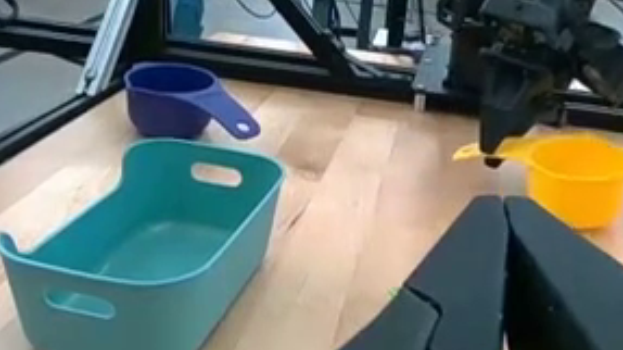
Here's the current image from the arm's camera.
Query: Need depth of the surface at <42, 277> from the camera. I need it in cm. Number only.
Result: 33.9
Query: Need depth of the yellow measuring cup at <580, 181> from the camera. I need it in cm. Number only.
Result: 49.2
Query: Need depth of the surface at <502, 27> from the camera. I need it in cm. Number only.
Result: 54.3
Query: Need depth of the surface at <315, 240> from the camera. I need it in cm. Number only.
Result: 48.5
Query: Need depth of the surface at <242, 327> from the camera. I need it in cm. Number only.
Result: 39.7
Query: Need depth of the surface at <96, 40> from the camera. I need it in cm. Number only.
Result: 72.8
